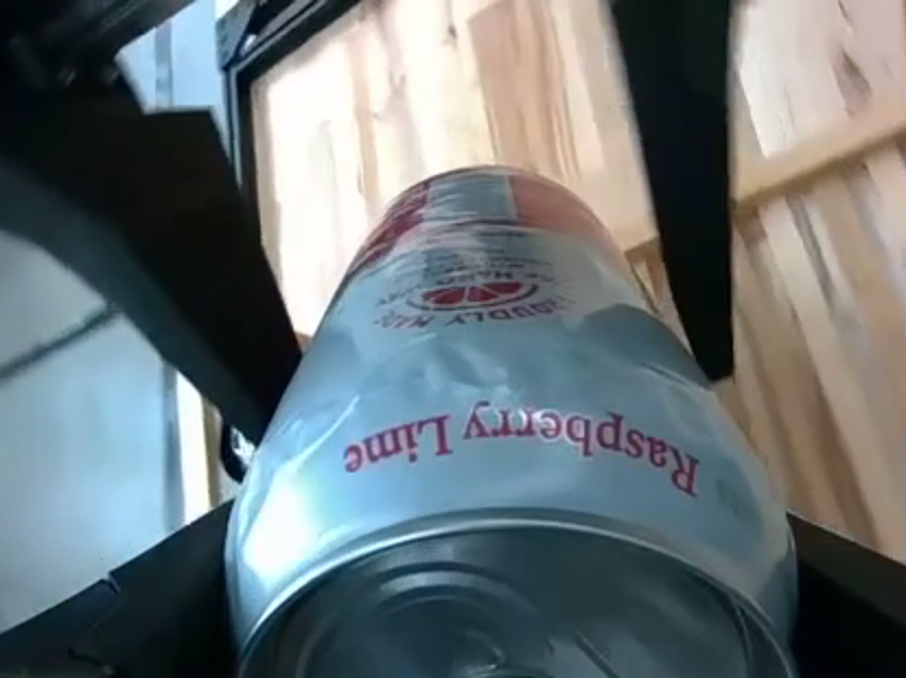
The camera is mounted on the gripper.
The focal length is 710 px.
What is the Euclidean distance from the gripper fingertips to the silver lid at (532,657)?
4.1 centimeters.
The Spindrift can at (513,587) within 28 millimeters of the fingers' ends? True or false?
False.
